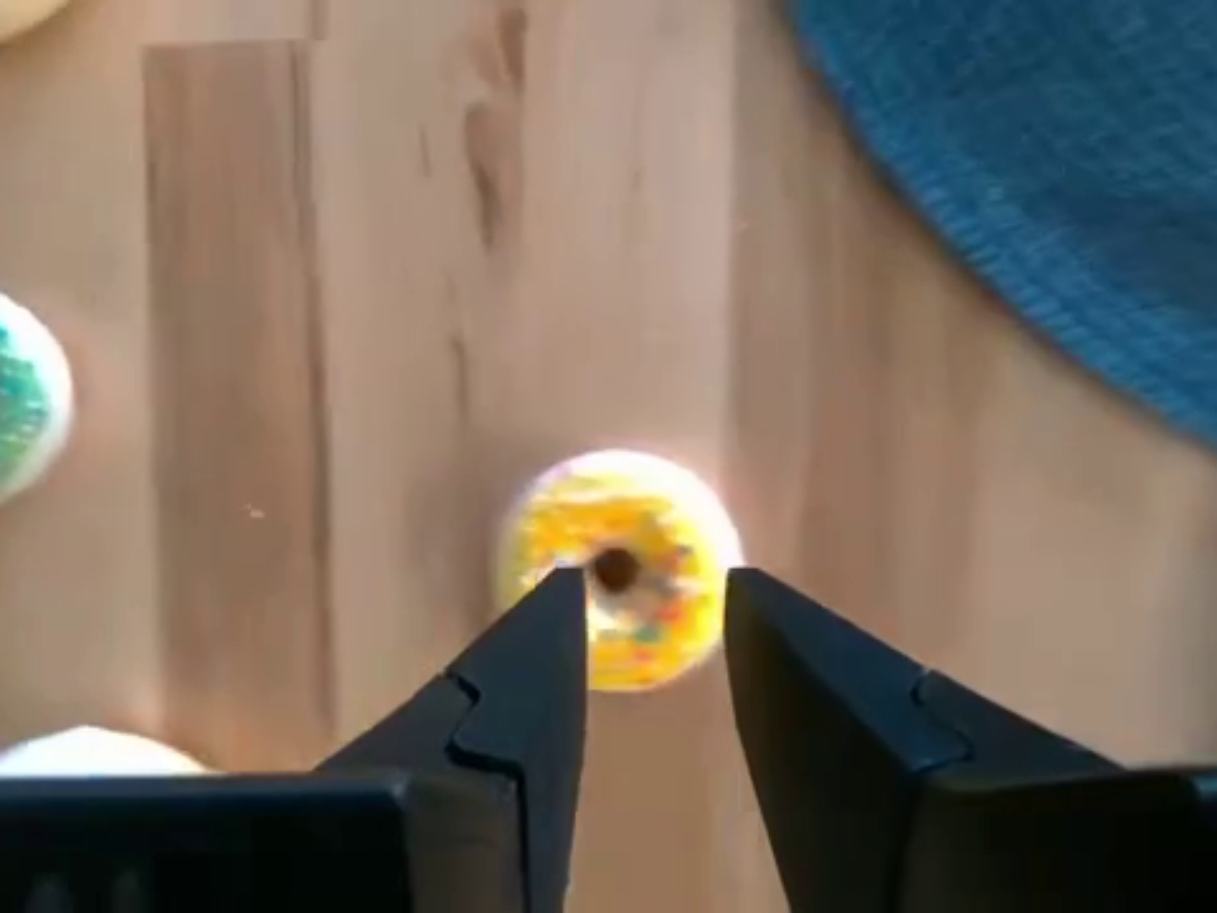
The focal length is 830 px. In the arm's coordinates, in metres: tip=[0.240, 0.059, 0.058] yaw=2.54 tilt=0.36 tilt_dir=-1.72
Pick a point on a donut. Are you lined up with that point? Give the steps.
Donut: at (622, 549)
Going straight down, the gripper lands at: (691, 538)
Gap right in the image ≈ -0.015 m
Gap up in the image ≈ -0.003 m
Image right, in the arm's axes = (cos(yaw), sin(yaw)) = (cos(2.54), sin(2.54)) = (-0.824, 0.566)
Image up, in the arm's axes = (-sin(yaw), cos(yaw)) = (-0.566, -0.824)
Move = gap right × image right + gap up × image up = -0.015 × (-0.824, 0.566) + (-0.003) × (-0.566, -0.824) = (0.014, -0.006) m
New position = tip + move = (0.240, 0.059) + (0.014, -0.006) = (0.254, 0.053) m
Distance to move = √(0.014² + (-0.006)²) = 0.015 m
Lined up (within 0.02 m)? 0.015 < 0.02, so yes
